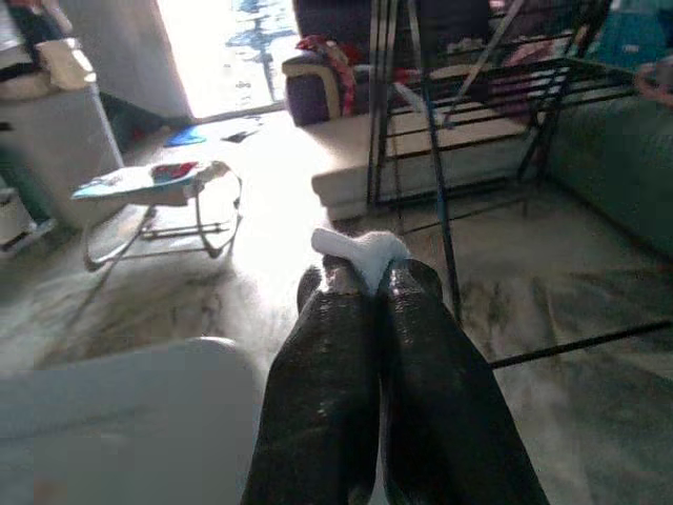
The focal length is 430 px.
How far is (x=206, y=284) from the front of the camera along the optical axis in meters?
1.26

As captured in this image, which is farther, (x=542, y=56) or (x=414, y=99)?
(x=542, y=56)

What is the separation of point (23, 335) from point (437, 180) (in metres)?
1.19

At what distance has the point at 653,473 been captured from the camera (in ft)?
2.30

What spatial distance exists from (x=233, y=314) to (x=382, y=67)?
0.72m

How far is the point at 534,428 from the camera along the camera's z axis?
78.7 centimetres

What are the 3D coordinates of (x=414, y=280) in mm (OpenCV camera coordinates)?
(14, 5, 77)

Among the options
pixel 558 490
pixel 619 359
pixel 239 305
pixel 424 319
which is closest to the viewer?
pixel 424 319

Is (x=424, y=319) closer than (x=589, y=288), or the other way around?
(x=424, y=319)

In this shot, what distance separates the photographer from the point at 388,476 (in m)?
0.07

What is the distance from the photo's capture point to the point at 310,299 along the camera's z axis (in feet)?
0.26

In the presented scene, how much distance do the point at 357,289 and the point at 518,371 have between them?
0.91m

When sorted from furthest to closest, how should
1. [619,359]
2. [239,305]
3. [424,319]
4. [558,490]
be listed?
[239,305], [619,359], [558,490], [424,319]

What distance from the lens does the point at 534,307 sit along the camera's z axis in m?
1.01

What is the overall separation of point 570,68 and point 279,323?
96.0cm

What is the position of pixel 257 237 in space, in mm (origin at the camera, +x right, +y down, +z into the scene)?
(-277, -47, 1445)

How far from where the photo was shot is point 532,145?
52.38 inches

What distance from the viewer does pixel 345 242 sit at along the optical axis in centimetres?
8.9

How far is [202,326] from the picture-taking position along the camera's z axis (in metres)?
1.11

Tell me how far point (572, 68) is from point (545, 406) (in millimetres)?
798

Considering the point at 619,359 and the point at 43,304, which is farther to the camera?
the point at 43,304

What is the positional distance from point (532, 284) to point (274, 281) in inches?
27.18

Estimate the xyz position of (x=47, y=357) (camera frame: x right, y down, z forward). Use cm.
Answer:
(-75.0, 27.3, 109.5)
